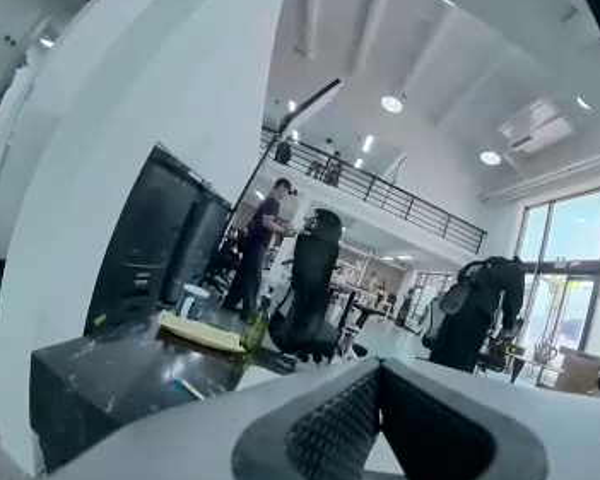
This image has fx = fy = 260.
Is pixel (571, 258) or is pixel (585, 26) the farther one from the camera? Pixel (571, 258).
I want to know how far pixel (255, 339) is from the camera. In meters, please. Approx. 0.73 meters.
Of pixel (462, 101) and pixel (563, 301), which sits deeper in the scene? Pixel (462, 101).
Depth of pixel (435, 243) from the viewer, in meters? Approx. 6.26 meters.
